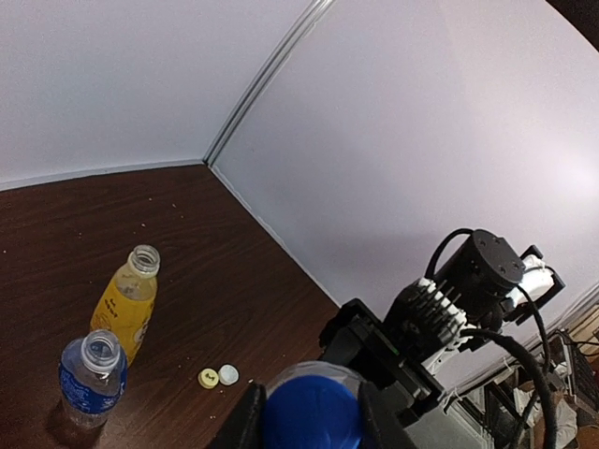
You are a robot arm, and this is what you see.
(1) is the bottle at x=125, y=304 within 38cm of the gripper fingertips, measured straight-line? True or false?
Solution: true
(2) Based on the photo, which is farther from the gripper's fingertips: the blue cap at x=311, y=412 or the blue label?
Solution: the blue label
